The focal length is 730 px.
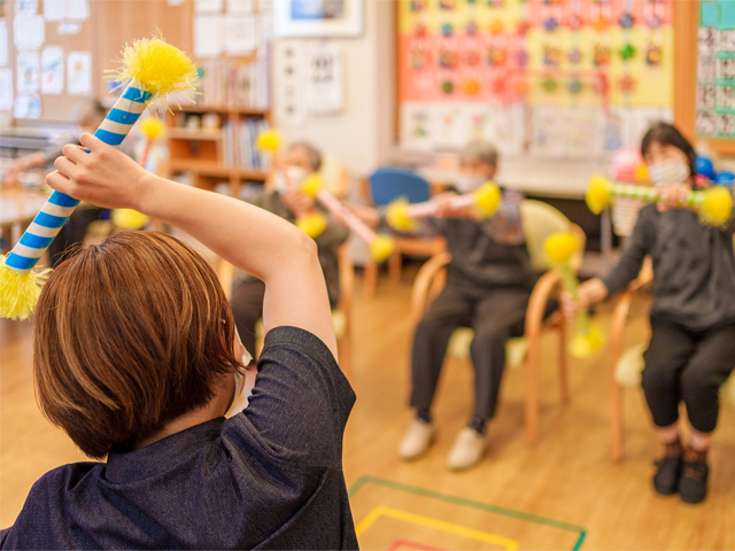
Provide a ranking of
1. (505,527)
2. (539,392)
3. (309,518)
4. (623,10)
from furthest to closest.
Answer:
(623,10) > (539,392) > (505,527) > (309,518)

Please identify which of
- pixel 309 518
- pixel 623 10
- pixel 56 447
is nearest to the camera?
pixel 309 518

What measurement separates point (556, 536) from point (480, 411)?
22.6 inches

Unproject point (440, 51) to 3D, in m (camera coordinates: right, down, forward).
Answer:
(0.48, -1.49, 4.86)

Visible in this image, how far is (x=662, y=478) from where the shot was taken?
93.7 inches

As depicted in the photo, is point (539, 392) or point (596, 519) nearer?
point (596, 519)

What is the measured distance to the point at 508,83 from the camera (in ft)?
15.2

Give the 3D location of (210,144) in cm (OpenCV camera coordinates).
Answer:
(-125, -105, 584)

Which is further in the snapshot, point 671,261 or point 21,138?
point 21,138

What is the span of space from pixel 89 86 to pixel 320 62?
156cm

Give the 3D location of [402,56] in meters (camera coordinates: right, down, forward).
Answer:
(0.24, -1.49, 5.00)

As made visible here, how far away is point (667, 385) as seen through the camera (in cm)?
230

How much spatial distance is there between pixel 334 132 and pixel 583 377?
2.51m

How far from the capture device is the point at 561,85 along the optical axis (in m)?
4.47

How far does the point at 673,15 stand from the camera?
4.07m

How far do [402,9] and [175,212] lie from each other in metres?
4.49

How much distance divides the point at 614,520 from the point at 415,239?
2.60 meters

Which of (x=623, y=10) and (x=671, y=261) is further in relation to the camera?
(x=623, y=10)

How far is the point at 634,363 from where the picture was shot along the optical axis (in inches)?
96.4

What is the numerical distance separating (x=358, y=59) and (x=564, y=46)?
131 cm

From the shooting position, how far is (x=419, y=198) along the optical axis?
4.24 metres

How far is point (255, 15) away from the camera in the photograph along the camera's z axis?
5180 millimetres

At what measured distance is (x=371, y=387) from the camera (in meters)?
3.27
